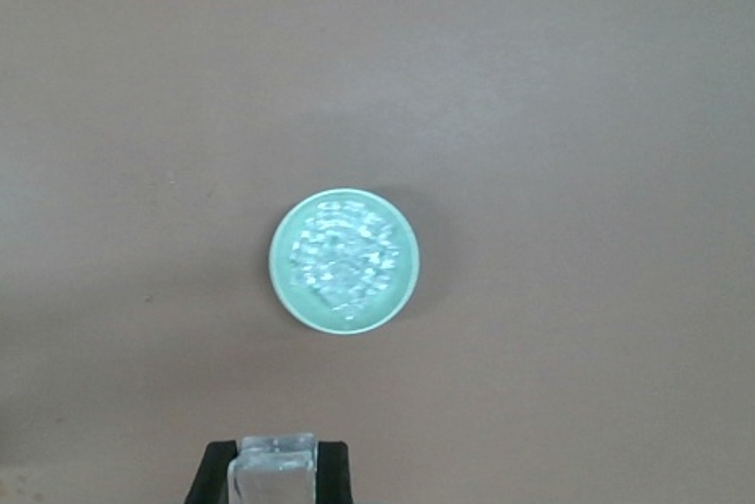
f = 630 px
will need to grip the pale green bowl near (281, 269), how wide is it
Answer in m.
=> Around 0.139 m across.
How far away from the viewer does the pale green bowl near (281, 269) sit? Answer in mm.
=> About 600 mm from the camera.
